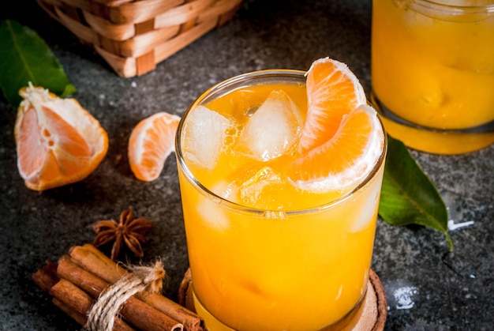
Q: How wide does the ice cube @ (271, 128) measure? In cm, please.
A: 2.7
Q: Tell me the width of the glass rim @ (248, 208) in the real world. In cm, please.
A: 7.3
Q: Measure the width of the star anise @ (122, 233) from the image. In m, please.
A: 0.026
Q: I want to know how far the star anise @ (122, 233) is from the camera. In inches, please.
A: 19.4
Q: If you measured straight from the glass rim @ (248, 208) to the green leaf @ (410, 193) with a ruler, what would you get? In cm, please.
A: 14.7
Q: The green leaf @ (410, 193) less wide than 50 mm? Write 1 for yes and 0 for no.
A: 1
